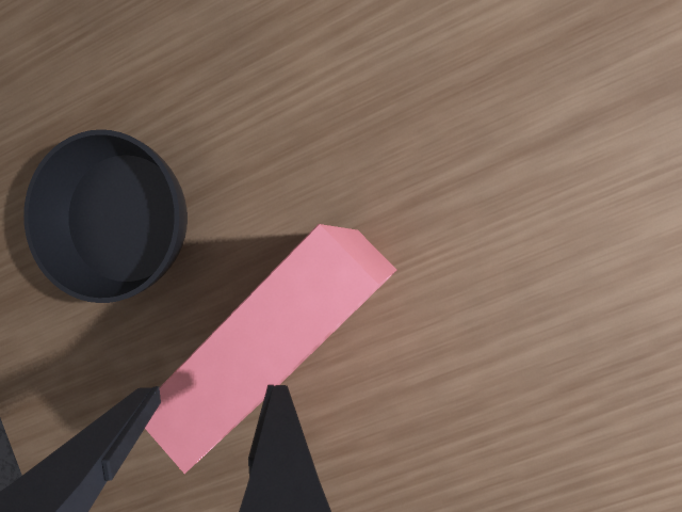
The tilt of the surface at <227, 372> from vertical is 90 degrees.
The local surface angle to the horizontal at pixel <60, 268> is 76 degrees.
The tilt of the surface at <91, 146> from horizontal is 73 degrees.
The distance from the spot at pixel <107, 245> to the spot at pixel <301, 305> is 15.9 cm.
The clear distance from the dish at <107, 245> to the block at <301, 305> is 5.1 cm.
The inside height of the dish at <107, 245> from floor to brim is 2.2 cm.
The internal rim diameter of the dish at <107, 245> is 8.3 cm.
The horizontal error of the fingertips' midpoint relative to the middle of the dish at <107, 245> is 12.1 cm.
